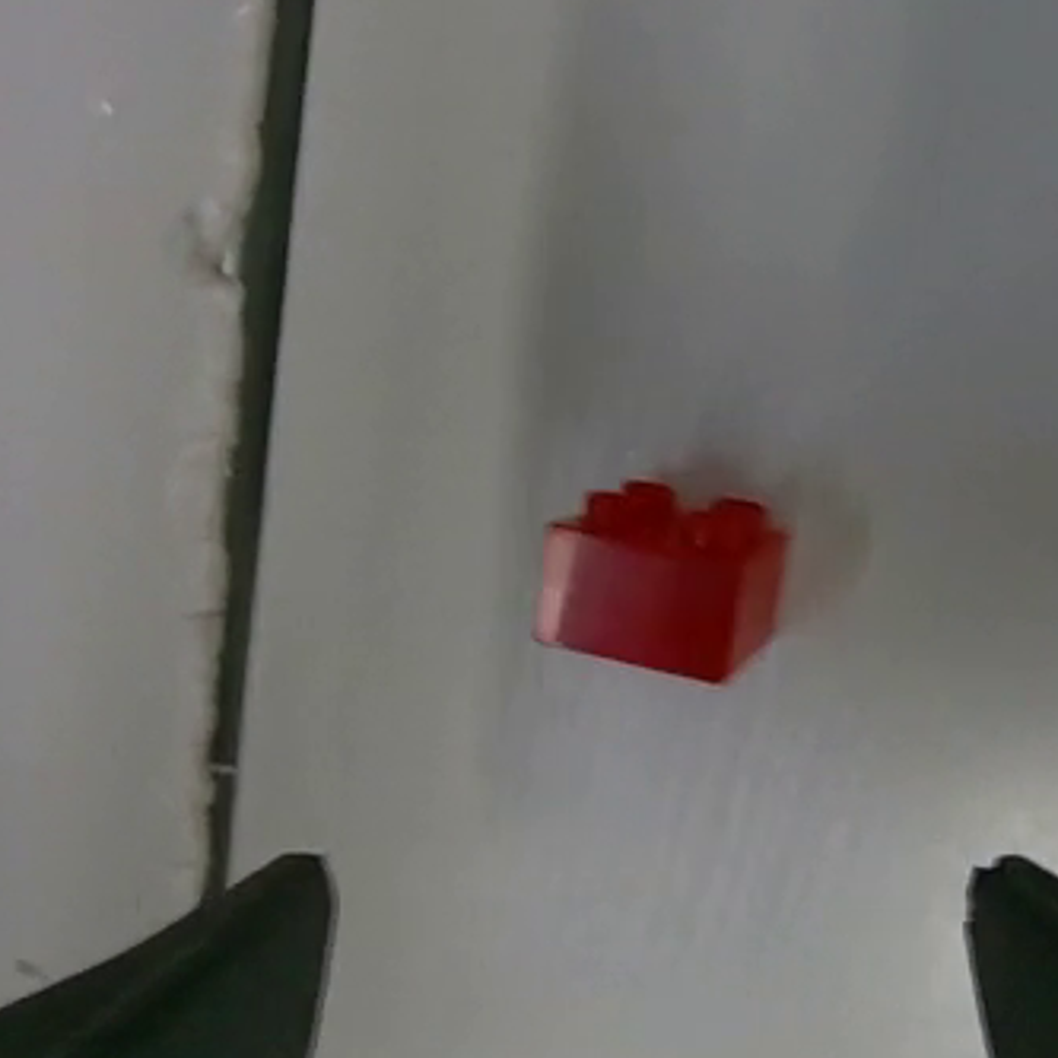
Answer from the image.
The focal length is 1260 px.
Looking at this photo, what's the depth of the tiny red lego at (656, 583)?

187 millimeters

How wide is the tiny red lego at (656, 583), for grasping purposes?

38 millimeters

